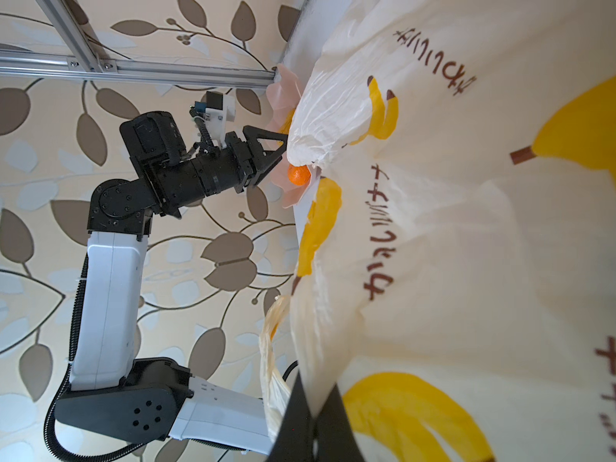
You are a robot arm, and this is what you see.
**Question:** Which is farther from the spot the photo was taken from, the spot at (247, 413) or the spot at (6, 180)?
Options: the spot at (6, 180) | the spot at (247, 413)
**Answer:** the spot at (6, 180)

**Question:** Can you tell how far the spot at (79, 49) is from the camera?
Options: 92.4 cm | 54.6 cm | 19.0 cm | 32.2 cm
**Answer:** 54.6 cm

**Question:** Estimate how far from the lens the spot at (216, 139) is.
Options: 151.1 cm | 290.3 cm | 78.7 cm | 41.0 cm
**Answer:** 41.0 cm

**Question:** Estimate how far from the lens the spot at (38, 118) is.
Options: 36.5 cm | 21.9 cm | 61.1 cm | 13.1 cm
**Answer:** 61.1 cm

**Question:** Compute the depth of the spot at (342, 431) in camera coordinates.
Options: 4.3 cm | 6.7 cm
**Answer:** 6.7 cm

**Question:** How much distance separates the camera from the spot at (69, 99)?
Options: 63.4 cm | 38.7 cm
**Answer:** 63.4 cm

